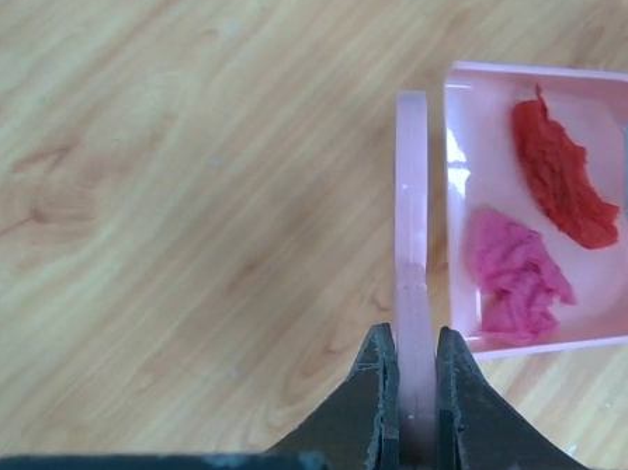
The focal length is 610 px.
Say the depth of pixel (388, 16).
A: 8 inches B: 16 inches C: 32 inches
B
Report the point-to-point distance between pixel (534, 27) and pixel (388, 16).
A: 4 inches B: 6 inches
A
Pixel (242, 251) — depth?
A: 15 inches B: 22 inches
A
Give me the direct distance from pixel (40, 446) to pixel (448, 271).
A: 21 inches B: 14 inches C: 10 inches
C
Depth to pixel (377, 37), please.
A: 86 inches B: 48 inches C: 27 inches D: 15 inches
D
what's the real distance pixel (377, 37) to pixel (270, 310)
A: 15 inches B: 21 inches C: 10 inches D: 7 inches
D
